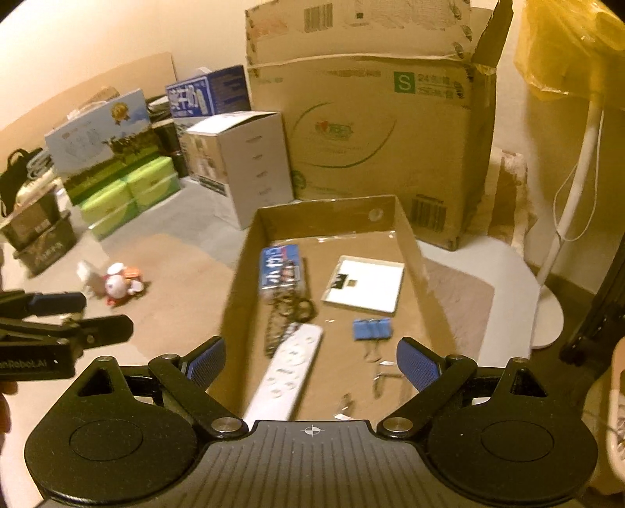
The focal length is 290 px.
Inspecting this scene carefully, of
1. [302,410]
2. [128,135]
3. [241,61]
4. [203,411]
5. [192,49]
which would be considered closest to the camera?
[203,411]

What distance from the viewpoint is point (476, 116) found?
11.54 inches

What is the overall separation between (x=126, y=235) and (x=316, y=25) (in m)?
0.559

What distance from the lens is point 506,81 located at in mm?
589

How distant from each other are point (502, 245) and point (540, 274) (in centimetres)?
51.7

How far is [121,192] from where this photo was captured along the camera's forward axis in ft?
1.835

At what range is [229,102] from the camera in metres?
0.498

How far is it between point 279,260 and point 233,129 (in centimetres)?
21.9

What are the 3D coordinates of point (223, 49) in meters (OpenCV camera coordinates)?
(-0.458, -1.164, 1.159)

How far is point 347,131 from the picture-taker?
1.299ft

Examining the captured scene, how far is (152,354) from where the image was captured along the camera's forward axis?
1.064 ft

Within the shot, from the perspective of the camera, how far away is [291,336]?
0.316m

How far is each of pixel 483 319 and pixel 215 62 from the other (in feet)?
5.547

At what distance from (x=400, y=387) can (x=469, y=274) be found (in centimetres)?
19.8

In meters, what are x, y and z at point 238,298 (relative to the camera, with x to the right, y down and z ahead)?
(-0.081, 0.031, 0.318)

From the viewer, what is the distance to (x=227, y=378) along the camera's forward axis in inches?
10.08

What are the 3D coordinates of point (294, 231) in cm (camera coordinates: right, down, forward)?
(-2.6, -6.1, 45.5)

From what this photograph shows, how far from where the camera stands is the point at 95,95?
1.058 meters

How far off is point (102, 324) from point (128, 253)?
1.410 feet

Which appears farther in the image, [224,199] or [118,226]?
[118,226]

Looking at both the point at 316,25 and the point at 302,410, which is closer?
the point at 302,410

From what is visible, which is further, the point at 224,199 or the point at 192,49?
the point at 192,49

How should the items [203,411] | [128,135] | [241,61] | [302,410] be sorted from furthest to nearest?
[241,61]
[128,135]
[302,410]
[203,411]
